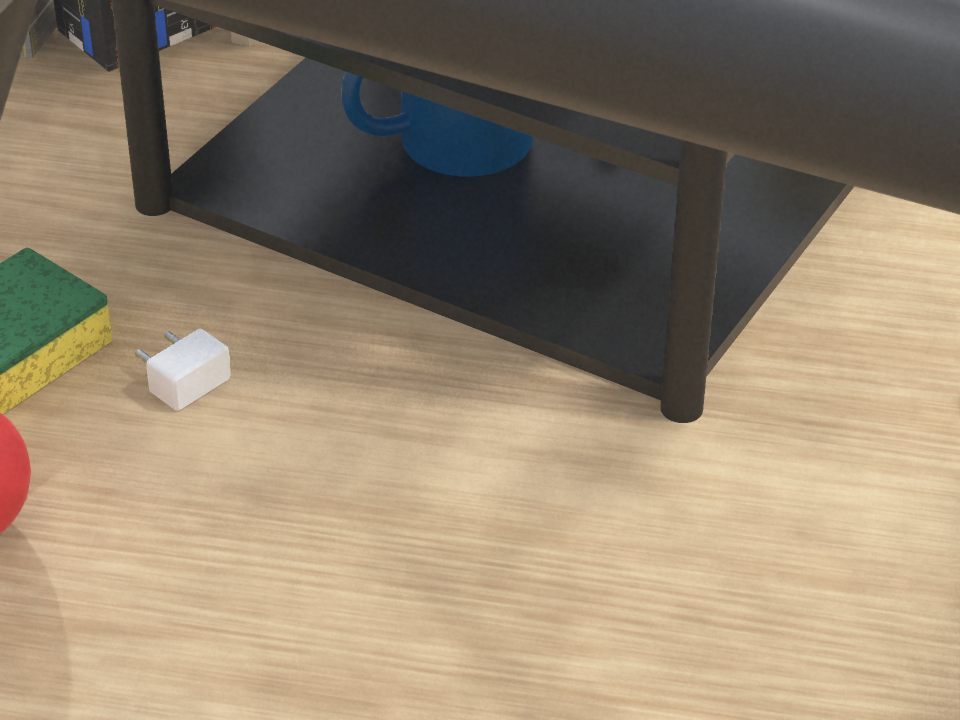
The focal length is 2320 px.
Q: 0.51 meters: is the charger at [186, 368] farther than that from the camera? Write 1 for yes and 0 for no.
A: 1
Q: 2 meters: is the spot at [81, 127] farther than that from the camera? Write 1 for yes and 0 for no.
A: 0
Q: 1.8 meters: is the spot at [651, 517] farther than that from the camera? Write 1 for yes and 0 for no.
A: 0
Q: 1 meter: is the spot at [411, 3] farther than that from the camera? Write 1 for yes and 0 for no.
A: 0
Q: 2 meters: is the spot at [734, 320] farther than that from the camera? Write 1 for yes and 0 for no.
A: 0
Q: 2 meters: is the spot at [373, 132] farther than that from the camera? Write 1 for yes and 0 for no.
A: 0
